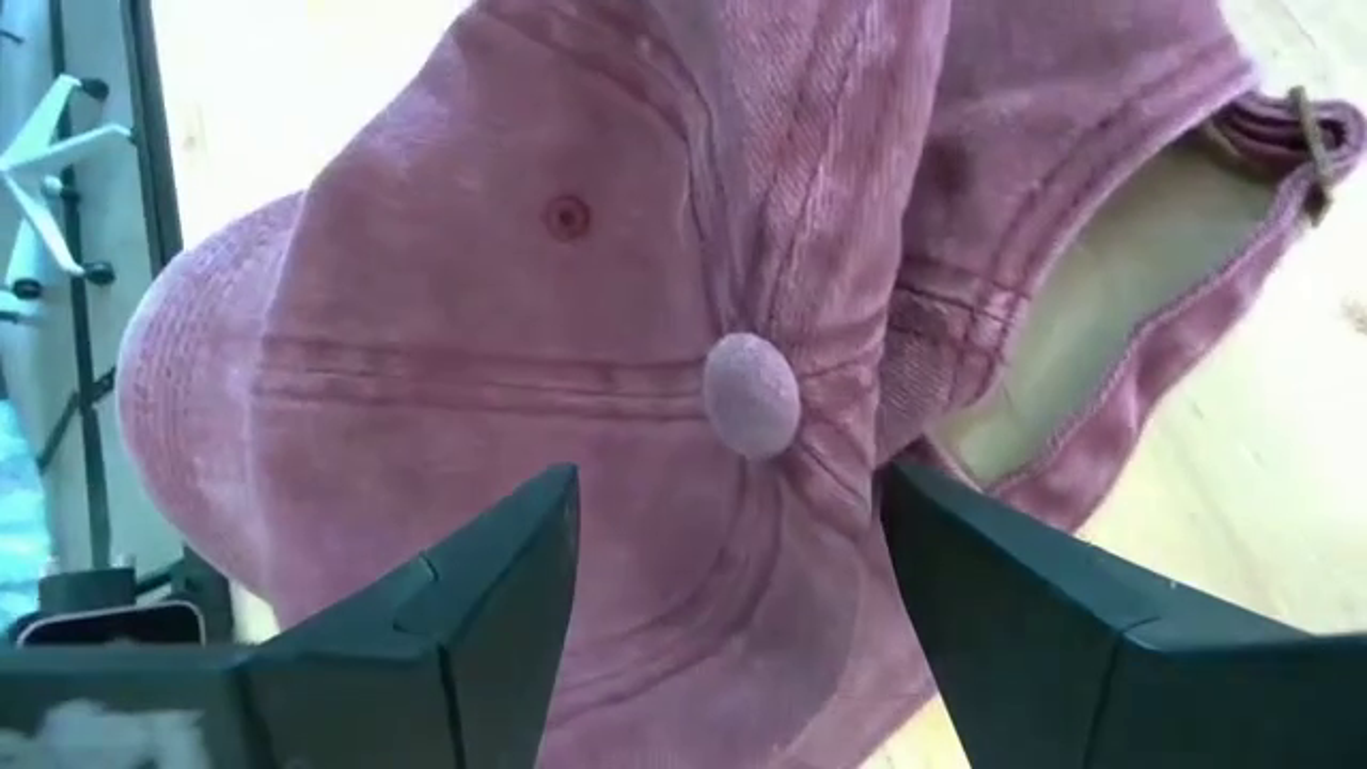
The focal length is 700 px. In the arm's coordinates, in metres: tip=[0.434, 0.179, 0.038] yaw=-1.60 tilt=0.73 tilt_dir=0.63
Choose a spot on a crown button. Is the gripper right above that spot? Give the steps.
Crown button: at (748, 396)
Going straight down, the gripper lands at: (754, 503)
Gap right in the picture: about 0.008 m
Gap up in the picture: about 0.014 m
Picture right, in the arm's axes = (cos(yaw), sin(yaw)) = (cos(-1.60), sin(-1.60)) = (-0.029, -1.000)
Picture up, in the arm's axes = (-sin(yaw), cos(yaw)) = (1.000, -0.029)
Move = gap right * picture right + gap up * picture up = 0.008 * (-0.029, -1.000) + 0.014 * (1.000, -0.029) = (0.014, -0.008) m
Goal = tip + move = (0.434, 0.179) + (0.014, -0.008) = (0.448, 0.171) m
Length of the move = sqrt(0.014^2 + (-0.008)^2) = 0.016 m
Lined up (within 0.02 m)? 0.016 < 0.02, so yes
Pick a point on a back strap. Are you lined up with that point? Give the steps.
Back strap: at (1263, 124)
Going straight down, the gripper lands at: (754, 503)
Gap right in the picture: about 0.080 m
Gap up in the picture: about 0.064 m
Picture right, in the arm's axes = (cos(yaw), sin(yaw)) = (cos(-1.60), sin(-1.60)) = (-0.029, -1.000)
Picture up, in the arm's axes = (-sin(yaw), cos(yaw)) = (1.000, -0.029)
Move = gap right * picture right + gap up * picture up = 0.080 * (-0.029, -1.000) + 0.064 * (1.000, -0.029) = (0.062, -0.082) m
Goal = tip + move = (0.434, 0.179) + (0.062, -0.082) = (0.496, 0.097) m
Length of the move = sqrt(0.062^2 + (-0.082)^2) = 0.103 m
Lined up (within 0.02 m)? 0.103 >= 0.02, so no
